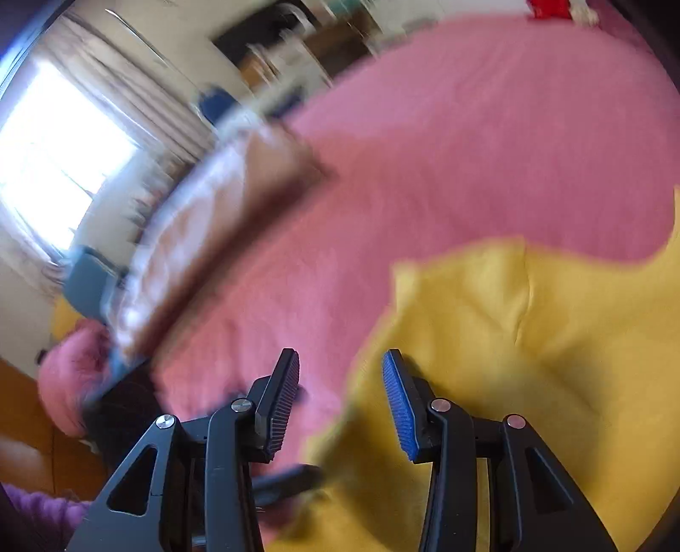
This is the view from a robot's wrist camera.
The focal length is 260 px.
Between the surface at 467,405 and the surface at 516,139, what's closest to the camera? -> surface at 467,405
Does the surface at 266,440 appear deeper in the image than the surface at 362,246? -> No.
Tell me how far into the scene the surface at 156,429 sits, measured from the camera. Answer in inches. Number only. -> 2.3
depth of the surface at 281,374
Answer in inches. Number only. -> 3.8
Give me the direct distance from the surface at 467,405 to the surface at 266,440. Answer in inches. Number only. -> 3.7
